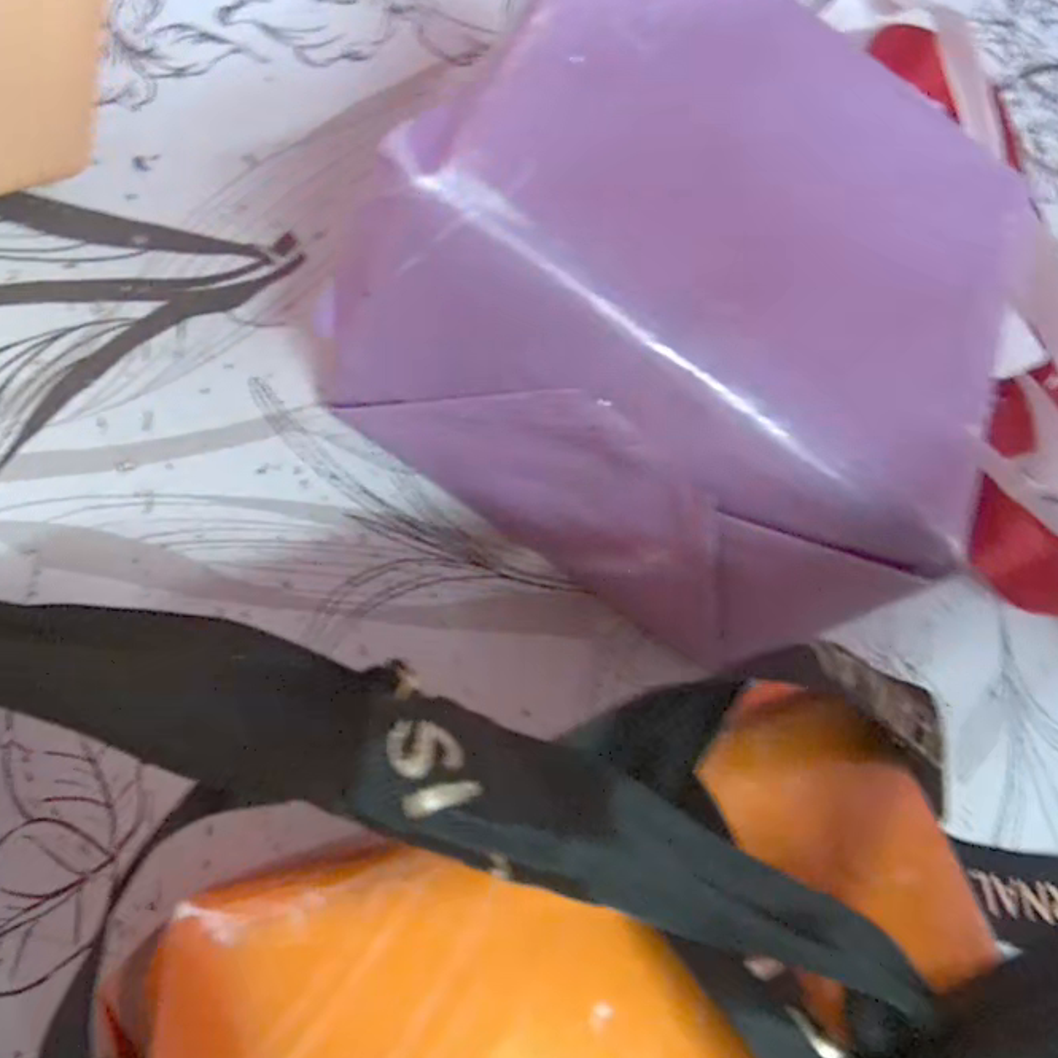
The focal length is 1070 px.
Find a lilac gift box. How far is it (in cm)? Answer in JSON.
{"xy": [686, 248], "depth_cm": 22.1}
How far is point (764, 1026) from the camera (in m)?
0.150
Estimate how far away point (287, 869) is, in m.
0.151
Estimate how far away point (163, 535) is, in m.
0.244
